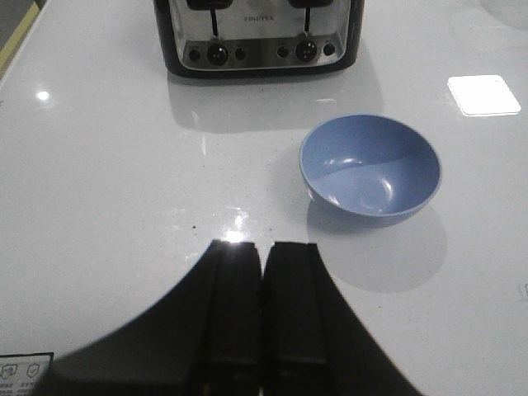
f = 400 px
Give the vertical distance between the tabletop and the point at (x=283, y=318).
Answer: 26.6 cm
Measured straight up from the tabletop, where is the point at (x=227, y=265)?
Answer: 25.5 cm
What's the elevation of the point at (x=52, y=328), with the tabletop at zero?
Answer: 0.0 cm
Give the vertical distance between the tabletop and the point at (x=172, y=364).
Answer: 27.9 cm
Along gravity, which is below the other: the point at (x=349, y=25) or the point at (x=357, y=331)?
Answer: the point at (x=349, y=25)
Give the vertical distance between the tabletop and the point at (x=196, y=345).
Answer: 27.5 cm
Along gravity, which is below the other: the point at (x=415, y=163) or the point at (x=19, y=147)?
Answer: the point at (x=19, y=147)
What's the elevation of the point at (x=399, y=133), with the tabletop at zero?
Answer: 4.6 cm
